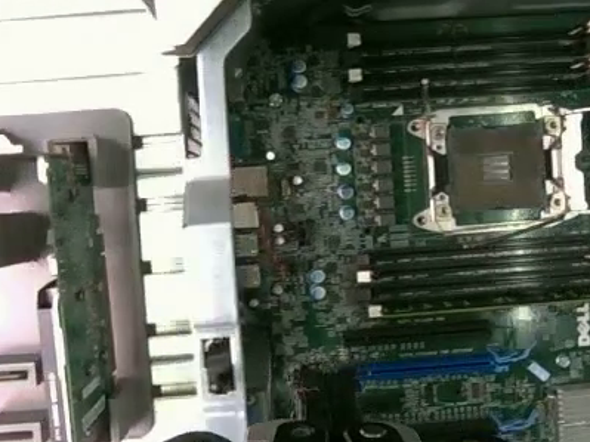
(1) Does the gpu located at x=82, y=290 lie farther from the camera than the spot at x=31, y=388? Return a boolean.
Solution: False
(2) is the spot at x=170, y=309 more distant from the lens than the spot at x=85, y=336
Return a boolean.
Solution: True
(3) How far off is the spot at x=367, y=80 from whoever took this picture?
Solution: 34.5cm.
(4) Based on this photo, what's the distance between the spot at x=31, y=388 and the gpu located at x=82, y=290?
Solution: 10.0cm.
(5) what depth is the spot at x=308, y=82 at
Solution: 34.6cm.
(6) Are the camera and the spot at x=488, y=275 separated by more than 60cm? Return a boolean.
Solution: False
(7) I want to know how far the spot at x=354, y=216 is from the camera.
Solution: 34.9cm.
